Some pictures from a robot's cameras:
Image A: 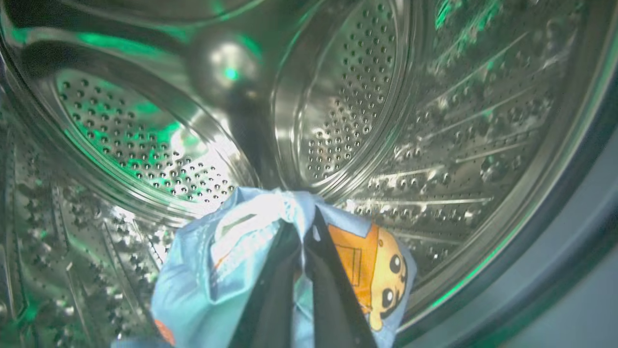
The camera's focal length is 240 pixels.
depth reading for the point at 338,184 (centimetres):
36.4
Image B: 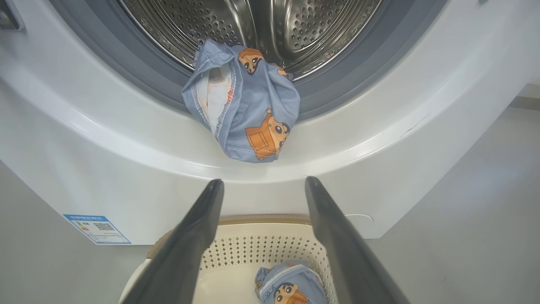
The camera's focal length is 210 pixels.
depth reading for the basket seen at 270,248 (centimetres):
37.1
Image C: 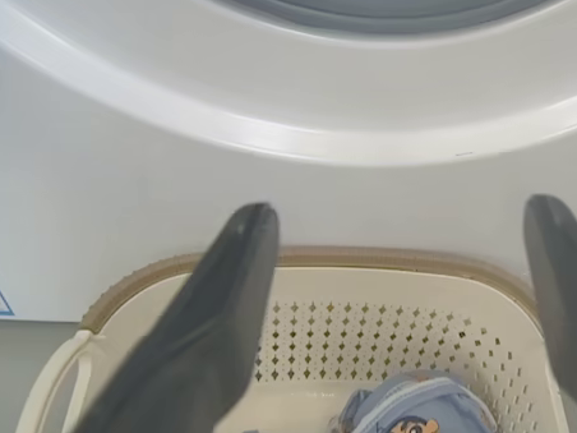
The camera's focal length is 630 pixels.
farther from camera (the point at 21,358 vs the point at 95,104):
point at 21,358
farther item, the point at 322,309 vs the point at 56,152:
point at 322,309
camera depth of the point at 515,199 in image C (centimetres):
37.2
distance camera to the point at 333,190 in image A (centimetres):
36.6
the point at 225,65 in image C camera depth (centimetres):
32.6
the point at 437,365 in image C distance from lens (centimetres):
47.3
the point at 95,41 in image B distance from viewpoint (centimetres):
17.1
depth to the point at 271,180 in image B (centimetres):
27.8
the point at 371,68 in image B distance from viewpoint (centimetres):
19.8
